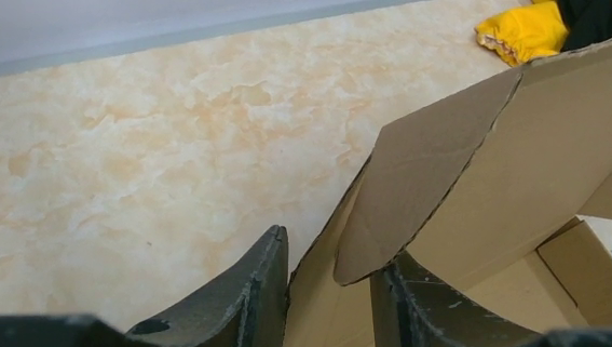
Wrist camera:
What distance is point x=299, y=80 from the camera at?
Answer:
around 0.468 m
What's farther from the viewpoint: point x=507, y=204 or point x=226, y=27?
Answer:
point x=226, y=27
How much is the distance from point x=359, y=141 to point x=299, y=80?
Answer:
around 0.088 m
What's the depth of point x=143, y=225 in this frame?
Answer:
around 0.360 m
